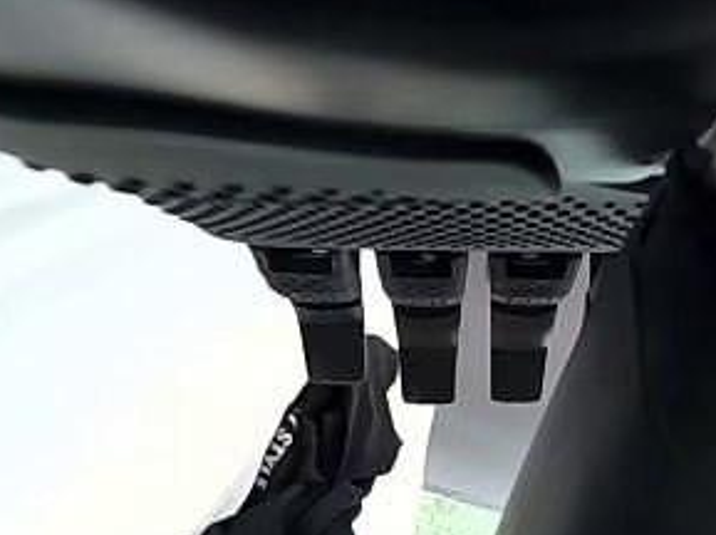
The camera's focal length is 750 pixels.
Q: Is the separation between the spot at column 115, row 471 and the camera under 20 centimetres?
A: No
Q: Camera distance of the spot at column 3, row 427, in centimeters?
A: 37
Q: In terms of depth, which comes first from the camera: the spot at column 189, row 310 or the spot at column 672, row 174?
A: spot at column 672, row 174
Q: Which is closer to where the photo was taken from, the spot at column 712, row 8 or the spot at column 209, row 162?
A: spot at column 712, row 8
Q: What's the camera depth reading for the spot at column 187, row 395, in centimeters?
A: 46
